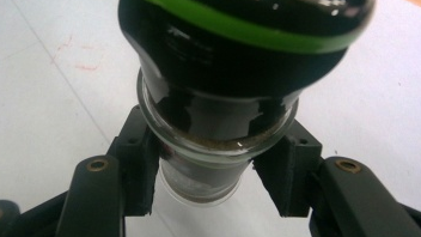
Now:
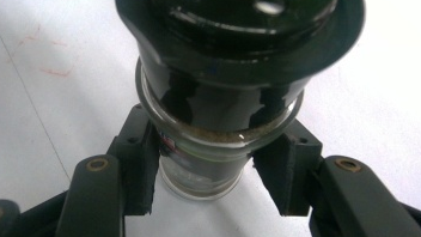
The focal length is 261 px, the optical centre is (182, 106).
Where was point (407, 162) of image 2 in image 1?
[343, 113]
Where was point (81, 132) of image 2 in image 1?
[110, 107]
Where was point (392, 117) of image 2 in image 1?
[334, 85]
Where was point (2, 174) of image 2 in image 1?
[58, 137]
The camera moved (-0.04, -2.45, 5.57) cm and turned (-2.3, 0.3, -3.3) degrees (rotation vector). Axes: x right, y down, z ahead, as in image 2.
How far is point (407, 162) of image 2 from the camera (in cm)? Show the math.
In image 1: (343, 113)
Lens distortion: small
Corrected for the turn = (343, 113) rotated by (2.3, -0.3, 3.3) degrees = (341, 112)
Shift in x = 341 - 407 = -66 px
Pixels from centre = 341 - 182 = 159 px
Depth = (focal length * move right - pixels from centre * move ahead) / shift = (261 * (-0.04) - 159 * 5.57) / (-66) = (-10.44 - 885.63) / (-66) = -896.07 / (-66) = 13.6 cm
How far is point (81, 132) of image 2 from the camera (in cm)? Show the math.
In image 1: (110, 107)
Lens distortion: small
Corrected for the turn = (110, 107) rotated by (2.3, -0.3, 3.3) degrees = (109, 92)
Shift in y = 92 - 132 = -40 px
Pixels from centre = 92 - 106 = -14 px
Depth = (focal length * move down - pixels from centre * move ahead) / shift = (261 * (-2.45) - (-14) * 5.57) / (-40) = (-639.45 - (-77.98)) / (-40) = -561.47 / (-40) = 14.0 cm
